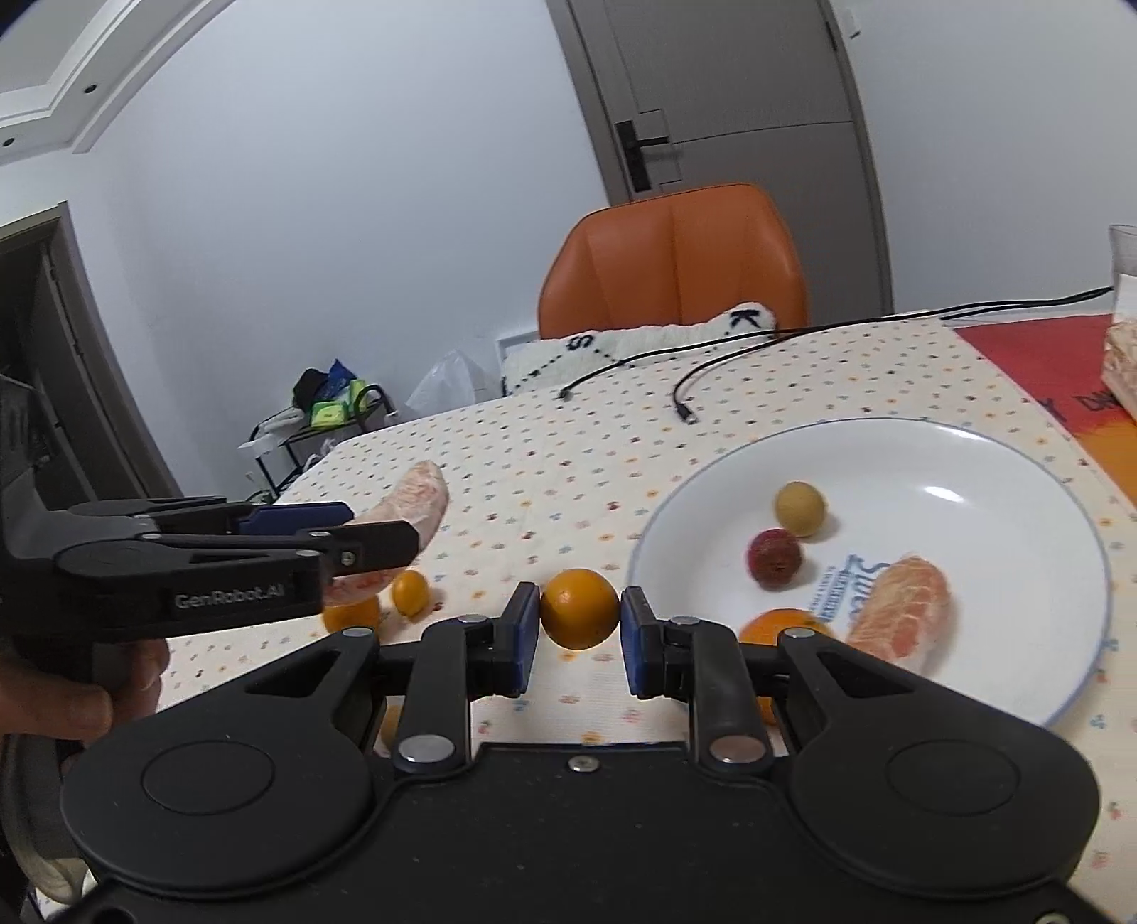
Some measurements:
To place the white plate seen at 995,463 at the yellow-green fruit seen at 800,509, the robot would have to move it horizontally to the left in the image.
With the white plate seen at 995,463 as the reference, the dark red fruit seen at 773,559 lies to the left in the picture.
